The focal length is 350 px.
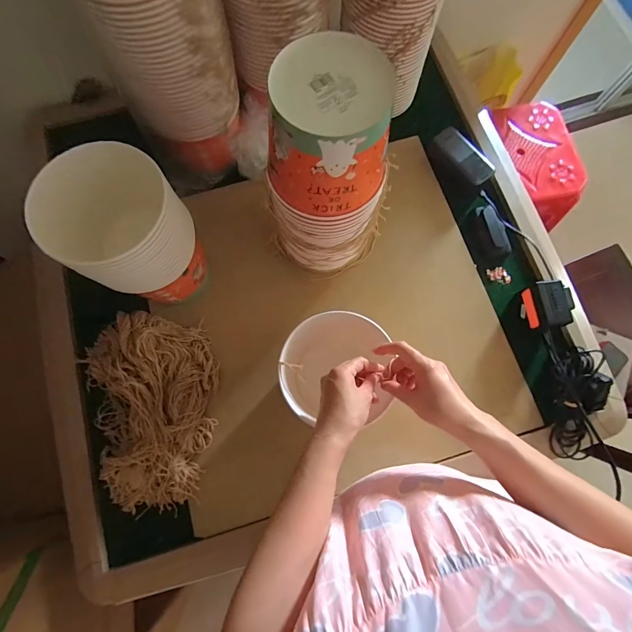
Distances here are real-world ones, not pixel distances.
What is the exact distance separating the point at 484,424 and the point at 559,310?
31.5 centimetres

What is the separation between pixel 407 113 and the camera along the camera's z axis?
76.4cm

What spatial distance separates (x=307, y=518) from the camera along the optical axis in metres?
0.357

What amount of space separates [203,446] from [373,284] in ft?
1.344

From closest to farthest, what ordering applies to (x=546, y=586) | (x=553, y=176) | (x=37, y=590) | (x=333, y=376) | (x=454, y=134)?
(x=546, y=586) → (x=333, y=376) → (x=37, y=590) → (x=454, y=134) → (x=553, y=176)

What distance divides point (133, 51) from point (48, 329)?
0.453 meters

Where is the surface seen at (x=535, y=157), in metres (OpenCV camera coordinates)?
(0.575, -0.415, 0.929)

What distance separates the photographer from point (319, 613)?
0.269 meters

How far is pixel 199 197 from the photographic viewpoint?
0.588m

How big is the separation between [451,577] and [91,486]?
1.827ft

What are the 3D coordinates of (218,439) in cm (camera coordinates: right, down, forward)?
(-16.0, 20.3, 58.2)

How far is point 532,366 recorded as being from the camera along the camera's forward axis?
639mm

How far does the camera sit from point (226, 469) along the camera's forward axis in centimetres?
57.4

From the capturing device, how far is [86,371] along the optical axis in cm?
62.7

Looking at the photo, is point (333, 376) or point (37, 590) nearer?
point (333, 376)

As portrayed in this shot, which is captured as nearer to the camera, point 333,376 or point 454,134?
point 333,376

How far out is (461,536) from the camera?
308mm

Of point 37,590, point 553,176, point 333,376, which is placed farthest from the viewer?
point 553,176

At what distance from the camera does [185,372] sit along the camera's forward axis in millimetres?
590

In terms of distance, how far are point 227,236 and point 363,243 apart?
0.809 feet

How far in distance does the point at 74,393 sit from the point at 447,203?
75.6 centimetres

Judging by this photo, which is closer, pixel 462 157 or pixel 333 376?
pixel 333 376

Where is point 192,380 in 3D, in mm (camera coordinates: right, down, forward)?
(-203, 105, 580)
